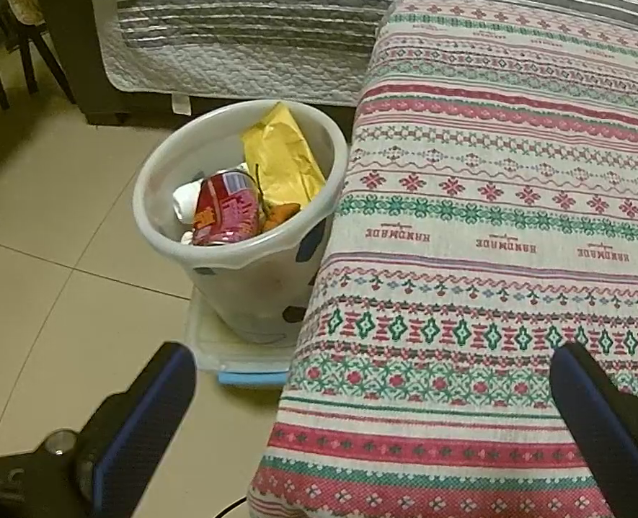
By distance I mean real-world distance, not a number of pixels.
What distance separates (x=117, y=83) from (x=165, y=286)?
1.469ft

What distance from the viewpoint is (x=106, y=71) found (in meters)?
0.78

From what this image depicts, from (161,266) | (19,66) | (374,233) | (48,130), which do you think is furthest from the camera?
(19,66)

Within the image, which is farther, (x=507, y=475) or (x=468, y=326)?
(x=468, y=326)

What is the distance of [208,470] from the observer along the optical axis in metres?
0.50

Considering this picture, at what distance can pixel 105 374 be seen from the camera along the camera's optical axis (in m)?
0.59

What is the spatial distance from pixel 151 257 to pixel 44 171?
0.46 m

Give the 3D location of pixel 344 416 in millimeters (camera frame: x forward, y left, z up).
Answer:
(214, -12, -79)

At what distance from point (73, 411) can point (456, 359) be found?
575mm

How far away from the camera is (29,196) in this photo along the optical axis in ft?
2.78

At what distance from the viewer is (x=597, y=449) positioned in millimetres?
76

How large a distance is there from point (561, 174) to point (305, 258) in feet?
0.69

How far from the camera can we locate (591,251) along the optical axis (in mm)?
254

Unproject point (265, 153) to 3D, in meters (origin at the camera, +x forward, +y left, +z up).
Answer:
(0.394, 0.050, 0.095)

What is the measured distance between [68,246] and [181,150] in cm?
48.3

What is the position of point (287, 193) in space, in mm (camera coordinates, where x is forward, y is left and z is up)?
(390, 29, 58)

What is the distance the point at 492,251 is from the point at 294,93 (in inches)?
22.12

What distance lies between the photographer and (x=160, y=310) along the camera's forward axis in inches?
25.46

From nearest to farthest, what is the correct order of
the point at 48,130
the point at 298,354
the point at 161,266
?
the point at 298,354
the point at 161,266
the point at 48,130

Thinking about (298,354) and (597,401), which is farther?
(298,354)

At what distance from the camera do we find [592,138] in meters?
0.32

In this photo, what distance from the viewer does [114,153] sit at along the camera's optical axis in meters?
0.89

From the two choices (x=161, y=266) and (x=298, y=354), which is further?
(x=161, y=266)
